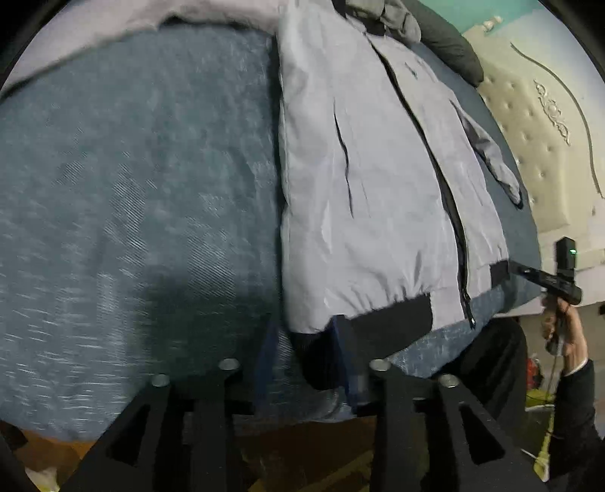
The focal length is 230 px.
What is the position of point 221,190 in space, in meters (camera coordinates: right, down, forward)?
(-0.057, -0.047, 0.153)

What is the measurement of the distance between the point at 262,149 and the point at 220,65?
125 millimetres

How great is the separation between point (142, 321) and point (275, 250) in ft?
0.34

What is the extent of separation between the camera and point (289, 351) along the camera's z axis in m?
0.15

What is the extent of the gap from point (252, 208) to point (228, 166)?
0.04 meters

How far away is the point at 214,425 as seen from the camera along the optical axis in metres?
0.05

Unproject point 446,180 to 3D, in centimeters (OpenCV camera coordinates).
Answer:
(21.5, -11.5, 28.6)

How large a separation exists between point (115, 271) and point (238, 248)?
0.09m

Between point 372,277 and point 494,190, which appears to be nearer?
point 372,277

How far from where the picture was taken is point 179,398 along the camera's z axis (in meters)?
0.06

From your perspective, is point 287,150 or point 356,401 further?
point 287,150

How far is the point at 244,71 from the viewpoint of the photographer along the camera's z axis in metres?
0.18

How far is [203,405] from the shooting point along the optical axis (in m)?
0.06

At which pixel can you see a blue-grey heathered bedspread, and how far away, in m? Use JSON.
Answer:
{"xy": [132, 197], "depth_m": 0.123}

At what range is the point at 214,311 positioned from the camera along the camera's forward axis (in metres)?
0.14

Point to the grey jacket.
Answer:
(378, 212)

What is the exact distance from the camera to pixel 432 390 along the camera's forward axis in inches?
2.52

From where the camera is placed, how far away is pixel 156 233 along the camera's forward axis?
12.9cm

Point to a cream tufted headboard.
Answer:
[545,151]

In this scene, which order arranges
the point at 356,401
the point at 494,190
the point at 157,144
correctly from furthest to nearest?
the point at 494,190
the point at 157,144
the point at 356,401
